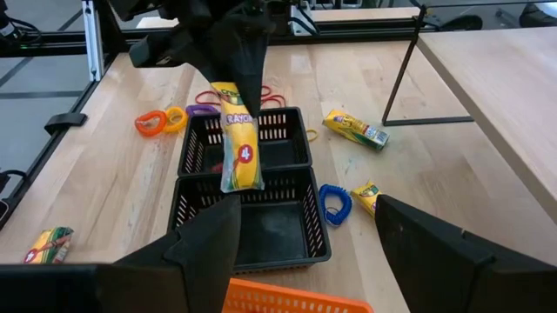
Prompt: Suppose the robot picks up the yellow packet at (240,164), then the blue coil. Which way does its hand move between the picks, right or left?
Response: right

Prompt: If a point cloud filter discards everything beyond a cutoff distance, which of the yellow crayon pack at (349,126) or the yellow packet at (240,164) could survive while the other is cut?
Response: the yellow packet

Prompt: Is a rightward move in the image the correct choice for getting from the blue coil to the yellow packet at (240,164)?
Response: no

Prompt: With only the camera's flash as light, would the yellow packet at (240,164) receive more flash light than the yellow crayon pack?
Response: yes

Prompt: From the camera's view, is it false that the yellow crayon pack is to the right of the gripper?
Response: no

